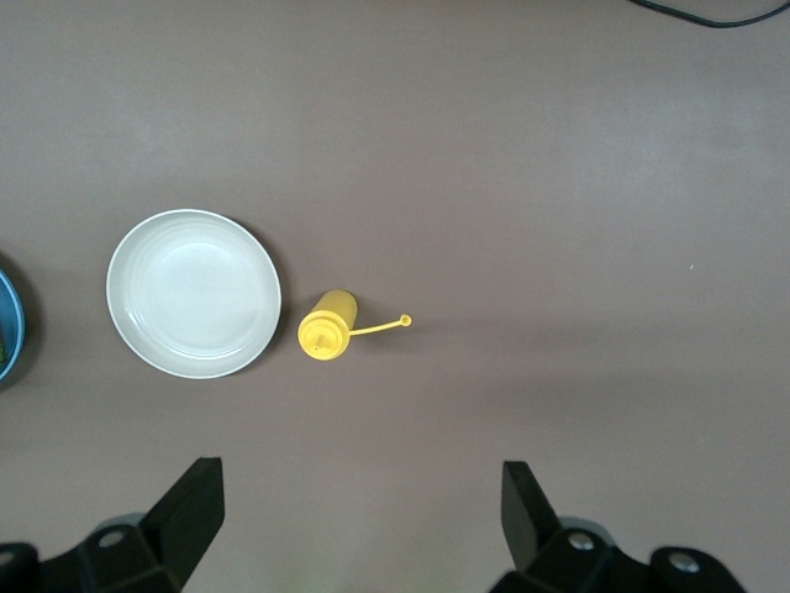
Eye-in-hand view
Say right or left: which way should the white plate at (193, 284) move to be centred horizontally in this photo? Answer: right
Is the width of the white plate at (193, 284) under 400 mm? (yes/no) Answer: yes
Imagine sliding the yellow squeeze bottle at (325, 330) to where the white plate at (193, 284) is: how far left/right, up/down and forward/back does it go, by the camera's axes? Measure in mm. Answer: 177 mm left, then 45 mm up, then 134 mm forward
